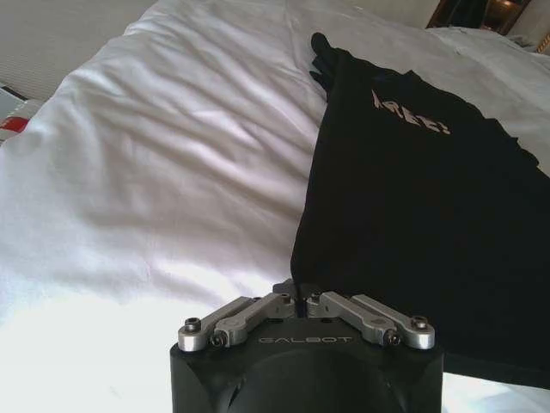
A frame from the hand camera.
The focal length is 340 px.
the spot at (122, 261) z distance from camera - 22.9 cm.
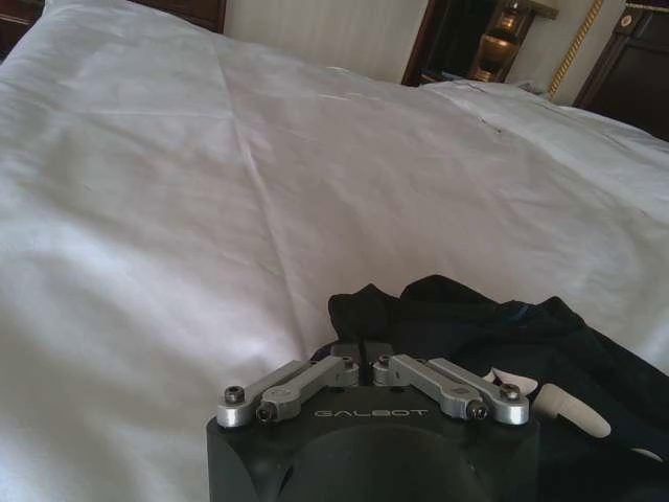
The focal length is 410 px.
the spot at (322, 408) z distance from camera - 13.1 cm.
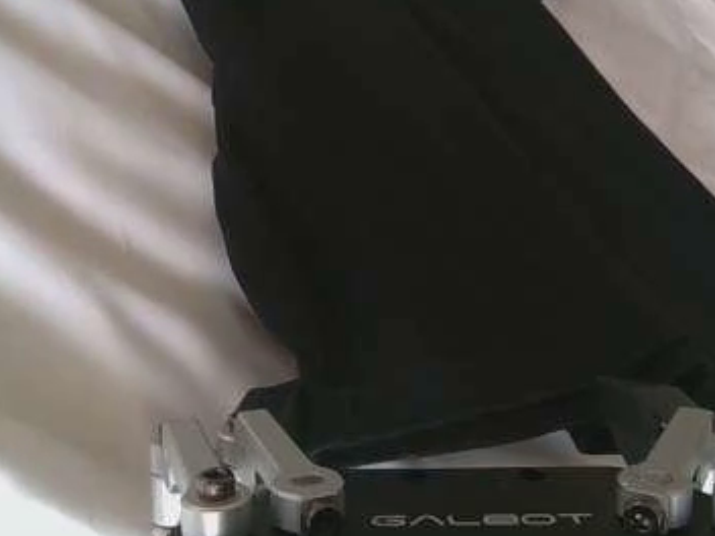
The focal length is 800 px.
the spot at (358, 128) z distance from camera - 29.2 cm.
